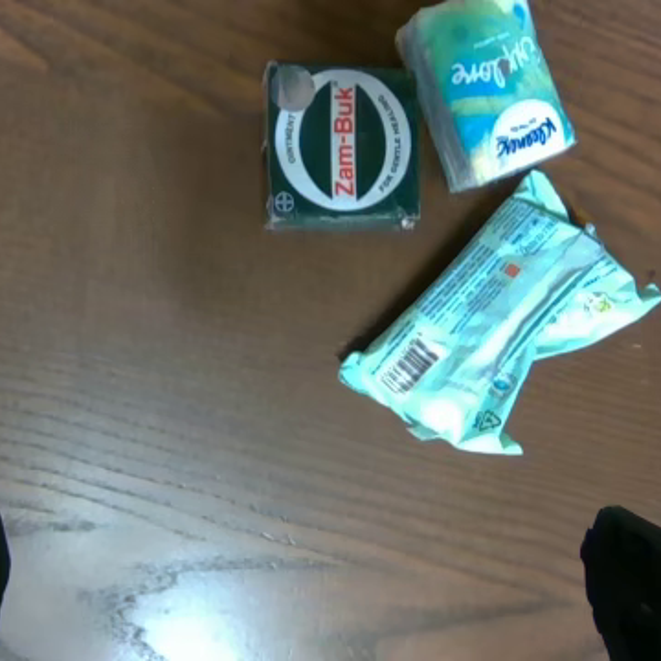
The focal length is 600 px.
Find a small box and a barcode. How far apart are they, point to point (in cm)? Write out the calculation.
Small box: at (344, 109), depth ≈ 23.8 cm
Barcode: at (417, 360), depth ≈ 24.4 cm
Difference across the image ≈ 10.5 cm
Depth difference = 24.4 − 23.8 = 0.6 cm
Total distance = √(difference across the image² + depth difference²) = √(10.5² + 0.6²) = 10.5 cm
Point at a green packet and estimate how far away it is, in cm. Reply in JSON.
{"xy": [535, 294], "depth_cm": 24.1}
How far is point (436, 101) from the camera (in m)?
0.244
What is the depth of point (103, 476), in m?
0.253
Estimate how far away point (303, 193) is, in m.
0.237
